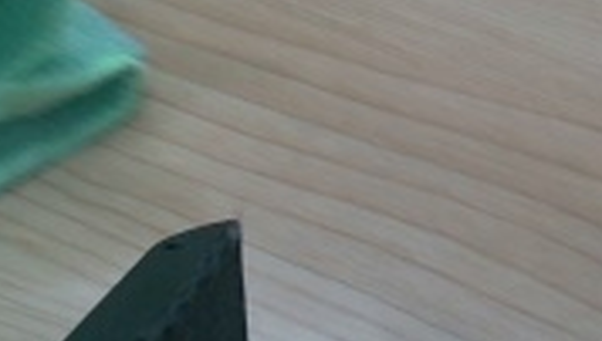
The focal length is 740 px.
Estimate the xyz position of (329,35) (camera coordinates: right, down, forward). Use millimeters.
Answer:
(8, -34, 189)

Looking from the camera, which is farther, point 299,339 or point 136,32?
point 136,32

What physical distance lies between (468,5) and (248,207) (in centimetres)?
8.2

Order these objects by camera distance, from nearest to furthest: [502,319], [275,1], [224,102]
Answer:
[502,319] → [224,102] → [275,1]

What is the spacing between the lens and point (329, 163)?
162mm

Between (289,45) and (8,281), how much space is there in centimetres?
8.4

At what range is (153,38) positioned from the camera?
19.5 centimetres

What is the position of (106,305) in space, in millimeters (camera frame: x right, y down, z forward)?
(-20, 14, 79)

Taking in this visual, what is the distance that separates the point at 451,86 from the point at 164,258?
0.103 m

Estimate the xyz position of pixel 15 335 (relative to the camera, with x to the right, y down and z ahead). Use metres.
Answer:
(-0.053, 0.031, 0.145)

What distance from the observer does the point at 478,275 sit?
5.51 inches

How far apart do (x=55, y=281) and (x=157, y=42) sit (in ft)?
0.230

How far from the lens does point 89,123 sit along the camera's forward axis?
17.3 cm

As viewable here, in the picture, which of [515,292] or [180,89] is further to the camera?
[180,89]

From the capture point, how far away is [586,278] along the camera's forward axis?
13.6 centimetres

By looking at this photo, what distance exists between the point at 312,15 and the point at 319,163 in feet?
0.165

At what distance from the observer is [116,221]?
6.28 inches

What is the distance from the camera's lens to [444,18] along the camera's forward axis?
0.621ft

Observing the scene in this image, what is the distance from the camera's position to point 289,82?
0.180 meters

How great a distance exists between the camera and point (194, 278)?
8.4 centimetres

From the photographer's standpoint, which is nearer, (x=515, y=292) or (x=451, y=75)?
(x=515, y=292)

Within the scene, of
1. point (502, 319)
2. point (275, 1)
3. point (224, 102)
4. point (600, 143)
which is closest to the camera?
point (502, 319)
